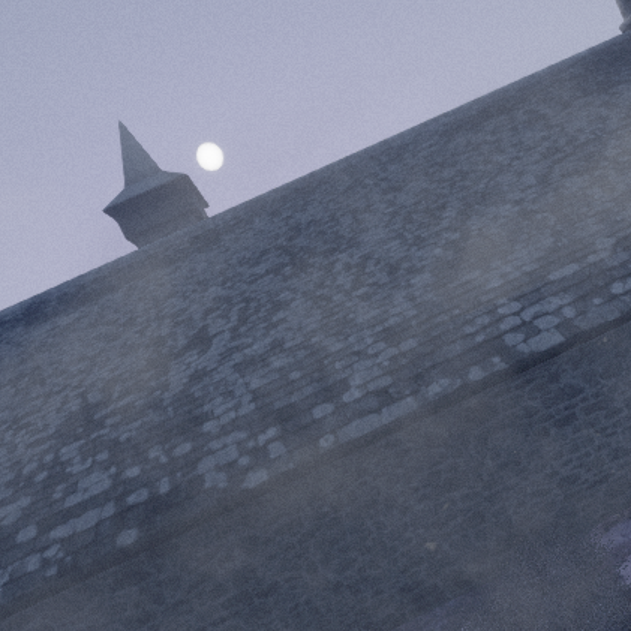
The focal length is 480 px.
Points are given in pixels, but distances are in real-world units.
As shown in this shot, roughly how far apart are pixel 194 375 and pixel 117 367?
217cm

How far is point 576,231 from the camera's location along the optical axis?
8.58m

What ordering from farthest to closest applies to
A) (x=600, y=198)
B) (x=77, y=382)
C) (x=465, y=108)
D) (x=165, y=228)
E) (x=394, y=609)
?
(x=165, y=228), (x=465, y=108), (x=77, y=382), (x=600, y=198), (x=394, y=609)

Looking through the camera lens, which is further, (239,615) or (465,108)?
(465,108)

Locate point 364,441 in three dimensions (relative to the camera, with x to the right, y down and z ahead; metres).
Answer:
(0.74, 1.86, 6.85)

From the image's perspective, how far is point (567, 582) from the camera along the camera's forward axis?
5.58 meters

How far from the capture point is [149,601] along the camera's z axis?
273 inches

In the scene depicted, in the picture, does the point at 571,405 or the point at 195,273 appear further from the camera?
the point at 195,273

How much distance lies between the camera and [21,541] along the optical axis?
25.0 feet

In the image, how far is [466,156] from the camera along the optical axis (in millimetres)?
11952

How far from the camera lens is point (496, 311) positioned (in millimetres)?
7809

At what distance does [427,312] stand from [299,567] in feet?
15.3

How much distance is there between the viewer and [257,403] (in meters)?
8.09

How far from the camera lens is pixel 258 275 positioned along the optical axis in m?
11.2

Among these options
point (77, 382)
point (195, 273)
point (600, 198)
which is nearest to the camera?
point (600, 198)

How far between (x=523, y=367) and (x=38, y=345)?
11.3 metres

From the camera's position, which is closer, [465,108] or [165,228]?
[465,108]

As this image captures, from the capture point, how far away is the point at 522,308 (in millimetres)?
7671

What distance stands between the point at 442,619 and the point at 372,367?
3.90 meters

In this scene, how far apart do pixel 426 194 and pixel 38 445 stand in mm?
9584

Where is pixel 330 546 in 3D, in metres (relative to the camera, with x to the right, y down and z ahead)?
(0.24, 3.48, 6.89)

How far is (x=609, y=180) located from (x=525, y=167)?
1.86 m

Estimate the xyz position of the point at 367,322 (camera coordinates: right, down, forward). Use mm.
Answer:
(980, 164, 8648)
